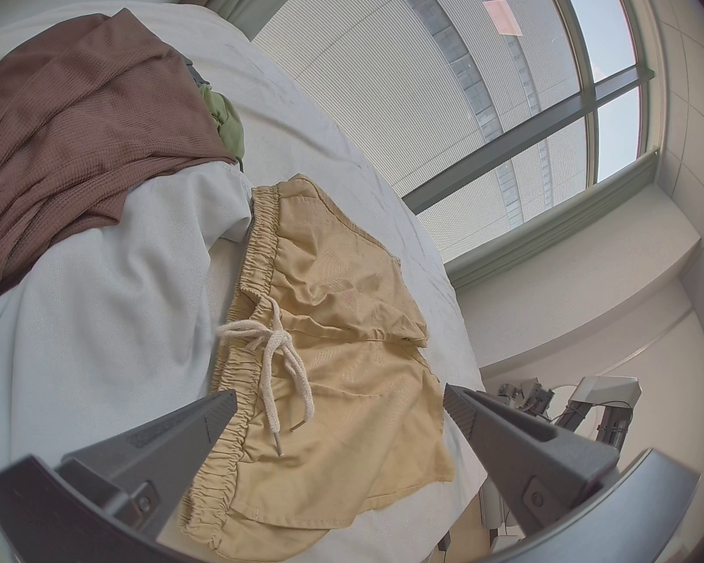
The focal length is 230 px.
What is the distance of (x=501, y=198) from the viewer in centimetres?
149.6

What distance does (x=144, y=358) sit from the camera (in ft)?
0.304

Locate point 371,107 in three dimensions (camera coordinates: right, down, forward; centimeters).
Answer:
(11.8, -92.0, 101.8)

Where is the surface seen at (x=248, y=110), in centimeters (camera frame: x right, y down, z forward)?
(-18.6, -31.9, 32.8)

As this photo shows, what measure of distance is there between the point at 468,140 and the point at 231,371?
66.24 inches

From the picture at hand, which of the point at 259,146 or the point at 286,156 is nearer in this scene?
the point at 259,146

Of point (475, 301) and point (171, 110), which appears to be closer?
point (171, 110)

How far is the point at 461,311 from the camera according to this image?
2107 mm

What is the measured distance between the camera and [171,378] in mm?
107

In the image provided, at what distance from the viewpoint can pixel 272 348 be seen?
16.0 cm

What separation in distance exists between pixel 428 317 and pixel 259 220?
1.826 ft

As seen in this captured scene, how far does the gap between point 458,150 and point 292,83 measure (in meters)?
1.097

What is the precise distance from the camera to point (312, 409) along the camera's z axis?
0.168m

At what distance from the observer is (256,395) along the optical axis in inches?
5.86

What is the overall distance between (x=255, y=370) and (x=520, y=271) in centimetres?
240.9

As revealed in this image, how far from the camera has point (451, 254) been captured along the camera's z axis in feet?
6.293

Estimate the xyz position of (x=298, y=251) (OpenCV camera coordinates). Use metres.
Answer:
(-0.058, -0.032, 0.238)

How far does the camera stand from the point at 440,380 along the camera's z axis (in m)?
0.494

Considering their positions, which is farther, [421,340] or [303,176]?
[421,340]

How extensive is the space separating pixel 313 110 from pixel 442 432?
1.063m

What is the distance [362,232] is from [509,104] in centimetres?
149.8

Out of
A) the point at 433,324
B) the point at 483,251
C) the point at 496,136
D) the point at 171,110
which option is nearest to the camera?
the point at 171,110

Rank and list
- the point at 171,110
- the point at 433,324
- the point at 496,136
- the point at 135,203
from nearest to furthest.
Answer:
the point at 135,203 < the point at 171,110 < the point at 433,324 < the point at 496,136
